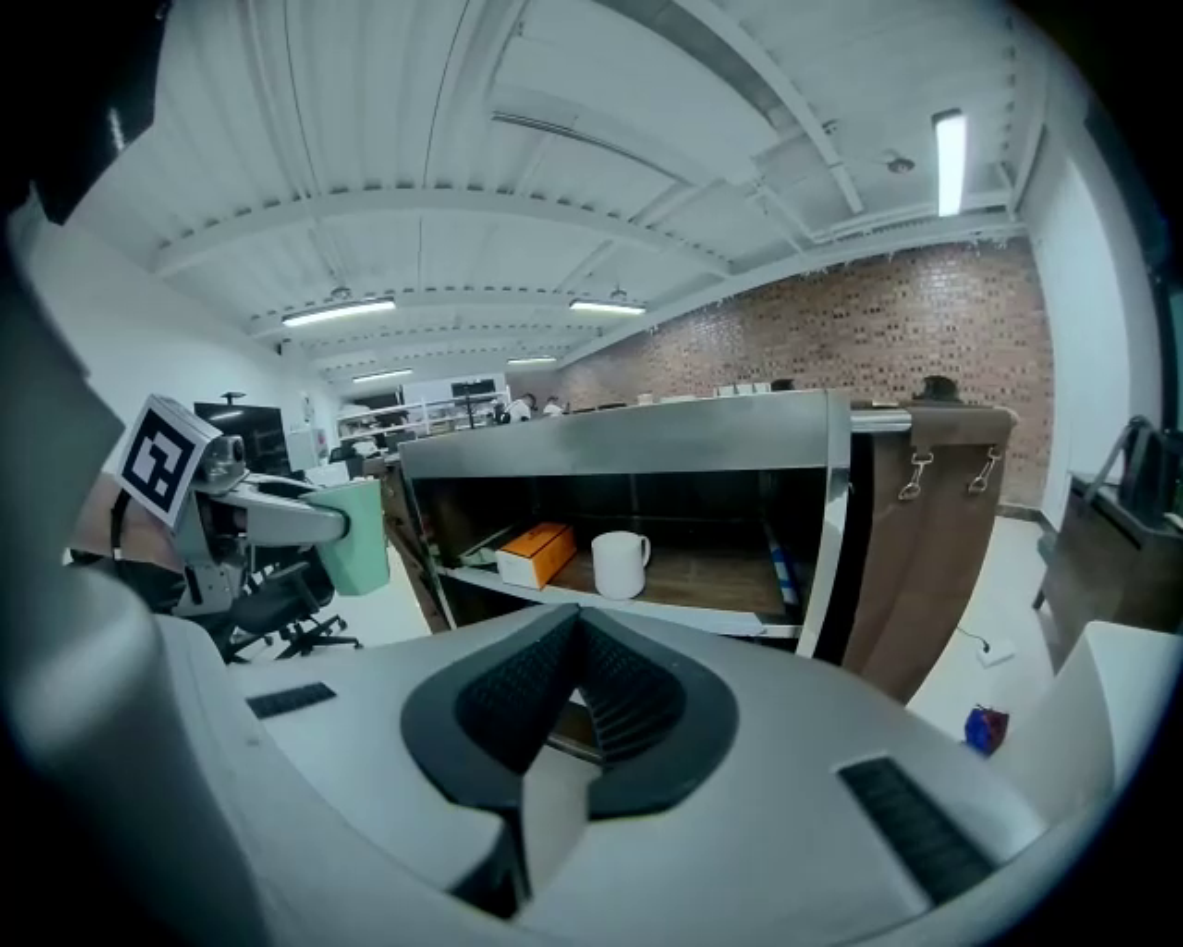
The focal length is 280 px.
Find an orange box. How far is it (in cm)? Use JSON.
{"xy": [535, 553], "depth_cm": 48.6}
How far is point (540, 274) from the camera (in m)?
2.897
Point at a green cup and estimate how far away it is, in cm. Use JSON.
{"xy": [359, 539], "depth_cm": 18.4}
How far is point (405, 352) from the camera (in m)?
4.186
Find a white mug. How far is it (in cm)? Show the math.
Pixel: (618, 565)
Edges: (592, 565), (646, 565)
Span in the image = 646 - 592 = 54 px
Real span ≈ 8.8 cm
Distance from the camera = focal length × real span / span in the image = 280 × 8.8 / 54 = 45.6 cm
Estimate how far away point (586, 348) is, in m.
5.309
